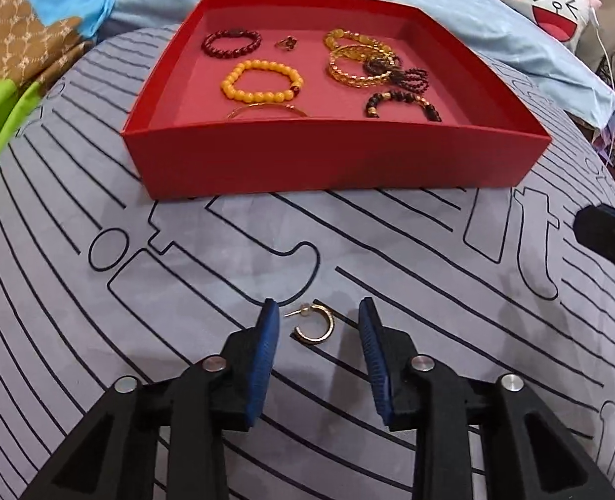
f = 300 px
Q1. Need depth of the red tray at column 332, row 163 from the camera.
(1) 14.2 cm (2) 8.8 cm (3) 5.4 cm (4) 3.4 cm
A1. (1)

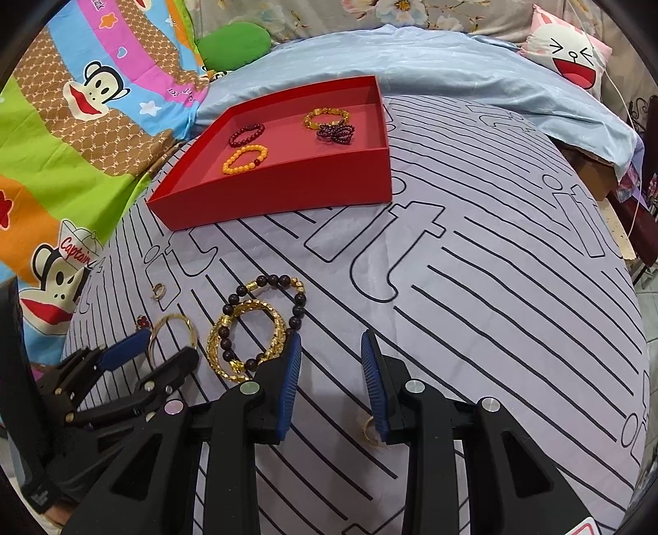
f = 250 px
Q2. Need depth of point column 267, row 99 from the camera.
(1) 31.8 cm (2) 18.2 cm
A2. (1)

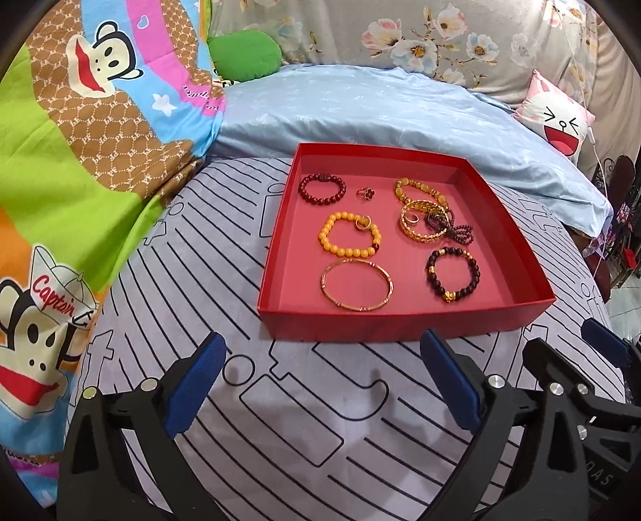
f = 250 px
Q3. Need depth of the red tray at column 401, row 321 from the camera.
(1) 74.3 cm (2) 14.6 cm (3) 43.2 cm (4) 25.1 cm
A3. (2)

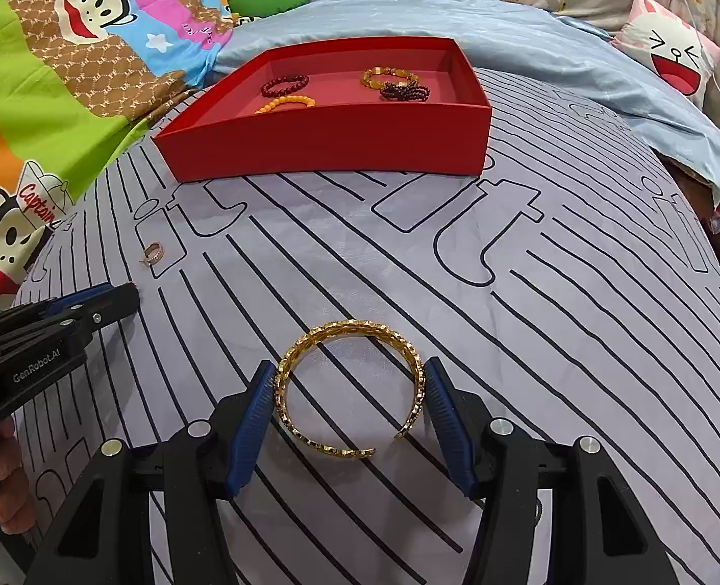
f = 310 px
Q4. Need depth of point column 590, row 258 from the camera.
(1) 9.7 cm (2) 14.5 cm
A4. (2)

